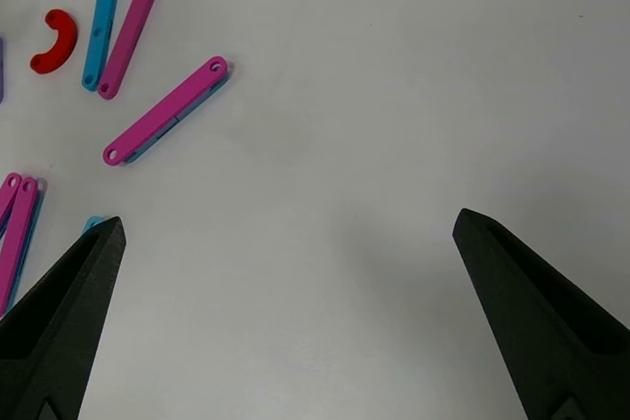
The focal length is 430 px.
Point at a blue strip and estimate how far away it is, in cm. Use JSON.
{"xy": [222, 81], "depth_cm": 35.7}
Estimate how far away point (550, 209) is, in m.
0.262
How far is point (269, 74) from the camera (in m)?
0.346
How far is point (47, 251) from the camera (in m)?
0.381
